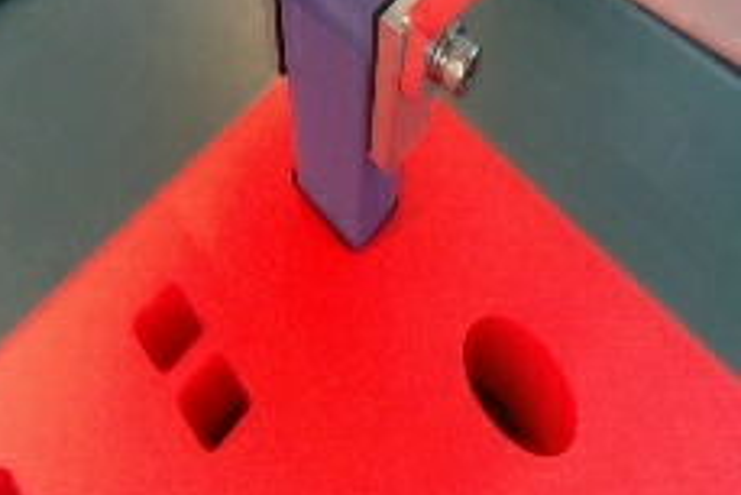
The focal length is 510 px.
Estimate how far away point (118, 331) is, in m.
0.164
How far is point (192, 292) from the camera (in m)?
0.169
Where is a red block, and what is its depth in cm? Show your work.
Location: (228, 399)
Opposite edges: (1, 347), (700, 347)
Size in pixels = 700 - 1 = 699 px
Physical size ~ 22.4 cm
Depth = focal length * physical size / size in pixels = 510 * 22.4 / 699 = 16.3 cm
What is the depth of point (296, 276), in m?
0.171
